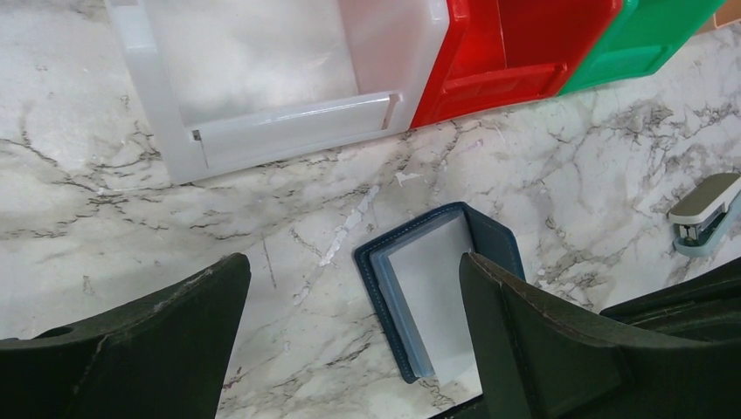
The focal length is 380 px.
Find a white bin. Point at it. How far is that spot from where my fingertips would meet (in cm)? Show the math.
Where the fingertips would meet: at (355, 261), depth ≈ 14.9 cm
White bin: at (273, 78), depth ≈ 20.1 cm
Ahead = object depth - fingertip depth = 20.1 - 14.9 = 5.2 cm
Right of the fingertips ≈ -4.6 cm
Down from the fingertips ≈ -9.1 cm
Straight-line distance = √(ahead² + right² + down²) = √(5.2² + (-4.6)² + (-9.1)²) = 11.4 cm
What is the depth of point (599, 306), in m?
0.353
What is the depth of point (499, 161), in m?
0.280
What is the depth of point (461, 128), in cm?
26.2
